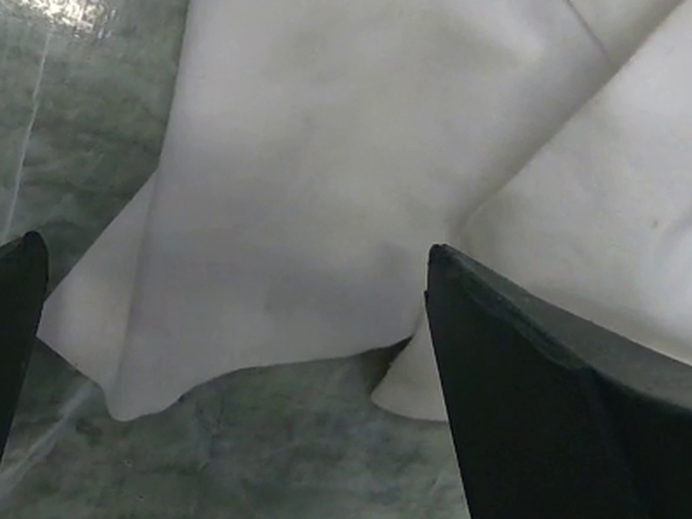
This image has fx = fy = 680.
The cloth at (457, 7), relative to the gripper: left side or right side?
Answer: right
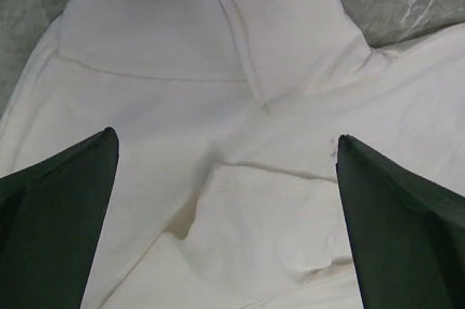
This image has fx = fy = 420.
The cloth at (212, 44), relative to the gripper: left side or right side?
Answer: left
